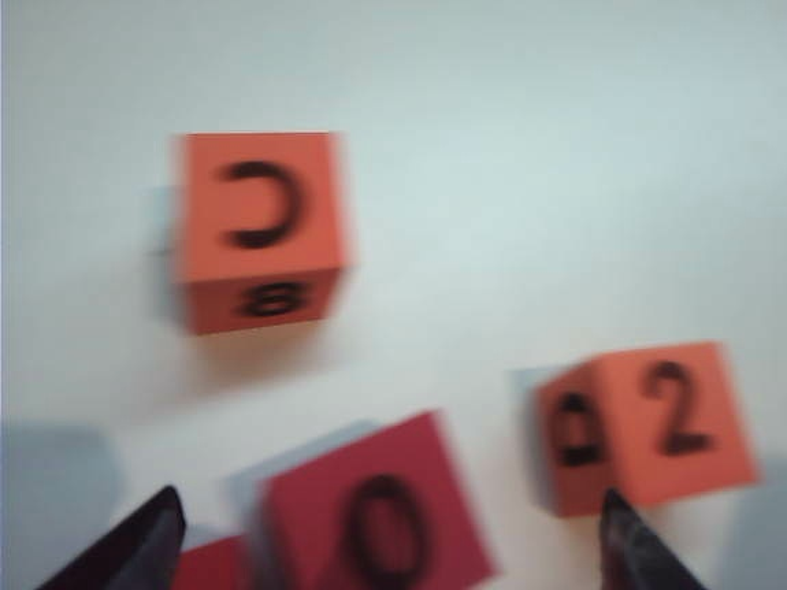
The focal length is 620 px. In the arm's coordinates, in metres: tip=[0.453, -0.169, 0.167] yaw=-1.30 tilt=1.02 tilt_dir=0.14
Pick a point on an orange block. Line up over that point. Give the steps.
Orange block: at (263, 253)
Going straight down, the gripper lands at: (349, 551)
Error right in the image ~ -0.033 m
Error up in the image ~ 0.079 m
Image right, in the arm's axes = (cos(yaw), sin(yaw)) = (cos(-1.30), sin(-1.30)) = (0.267, -0.964)
Image up, in the arm's axes = (-sin(yaw), cos(yaw)) = (0.964, 0.267)
Move = error right * image right + error up * image up = -0.033 * (0.267, -0.964) + 0.079 * (0.964, 0.267) = (0.067, 0.053) m
New position = tip + move = (0.453, -0.169) + (0.067, 0.053) = (0.520, -0.116) m
Distance to move = sqrt(0.067**2 + 0.053**2) = 0.085 m
Already lined up (within 0.02 m)? 0.085 >= 0.02, so no
